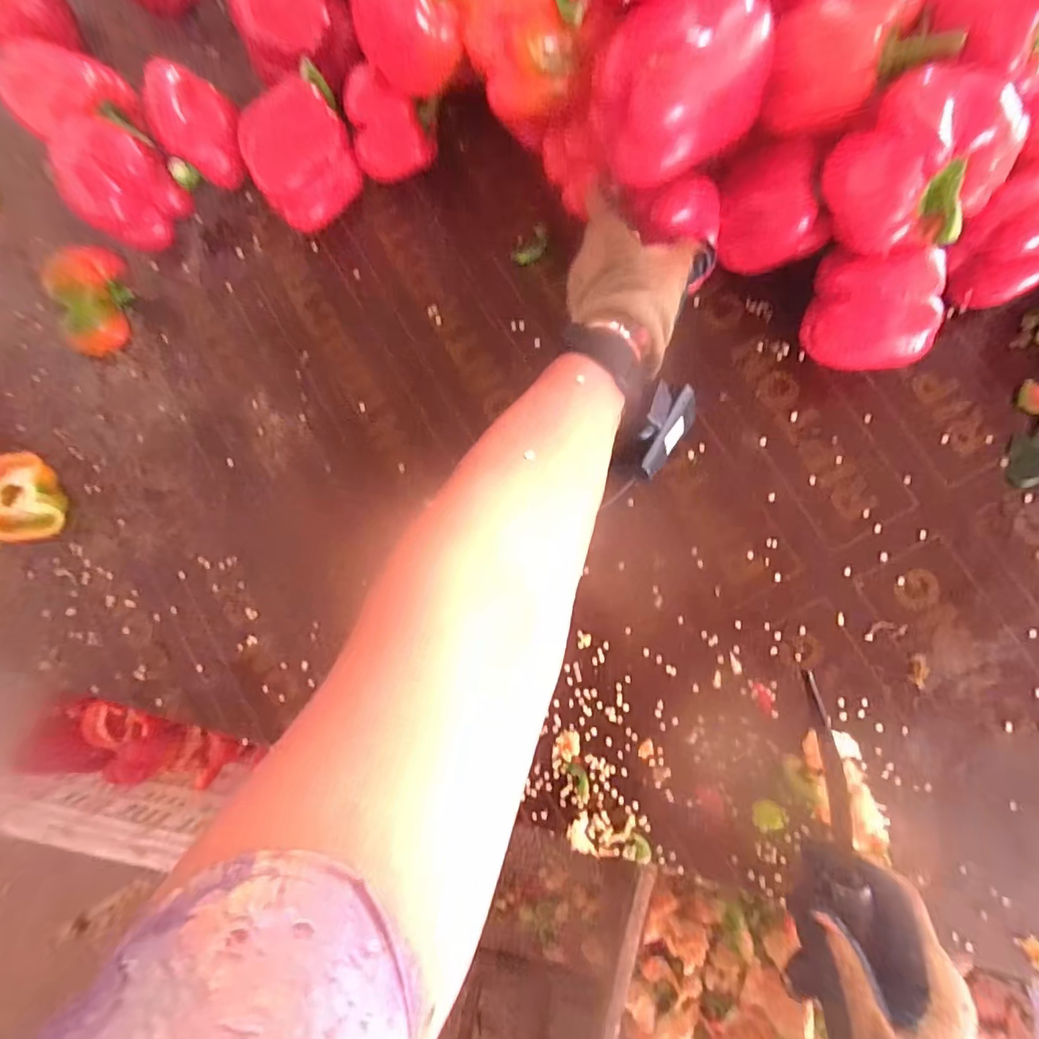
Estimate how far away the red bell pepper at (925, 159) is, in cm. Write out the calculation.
Edge pixels: (993, 73), (849, 250)
Real span ≈ 14.1 cm
Apparent span = √((993 − 849)² + (250 − 73)²) = 228 px
Focal length ≈ 500 px
Depth = focal length × real span ÷ apparent span = 500 × 14.1 ÷ 228 = 30.9 cm
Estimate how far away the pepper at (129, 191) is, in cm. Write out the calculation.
Edge pixels: (54, 129), (185, 219)
Real span ≈ 13.9 cm
Apparent span = √((185 − 54)² + (219 − 129)²) = 159 px
Depth = focal length × real span ÷ apparent span = 500 × 13.9 ÷ 159 = 43.7 cm
